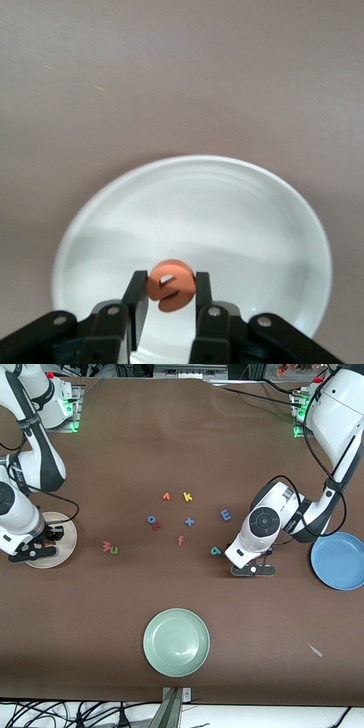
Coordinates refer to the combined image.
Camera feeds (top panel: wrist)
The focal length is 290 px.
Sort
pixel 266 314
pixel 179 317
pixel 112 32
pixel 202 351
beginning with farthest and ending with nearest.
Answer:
1. pixel 179 317
2. pixel 112 32
3. pixel 266 314
4. pixel 202 351

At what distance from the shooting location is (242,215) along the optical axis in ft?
0.716

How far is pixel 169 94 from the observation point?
20.5cm

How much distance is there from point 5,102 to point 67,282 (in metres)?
0.130

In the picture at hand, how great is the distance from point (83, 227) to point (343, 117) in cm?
20.4

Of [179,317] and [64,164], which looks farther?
[179,317]

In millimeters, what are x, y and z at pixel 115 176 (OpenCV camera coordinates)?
(-48, -4, 215)

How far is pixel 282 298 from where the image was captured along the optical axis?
0.232 meters

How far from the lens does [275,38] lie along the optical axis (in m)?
0.201

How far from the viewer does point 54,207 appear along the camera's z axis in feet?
0.713

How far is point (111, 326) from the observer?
11.0 cm

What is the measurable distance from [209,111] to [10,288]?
20.3cm

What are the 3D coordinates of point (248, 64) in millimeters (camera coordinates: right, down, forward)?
(47, -82, 204)

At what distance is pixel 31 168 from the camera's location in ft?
0.691

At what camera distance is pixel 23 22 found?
0.628ft

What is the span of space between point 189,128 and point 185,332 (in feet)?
0.538

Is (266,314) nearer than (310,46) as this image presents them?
Yes
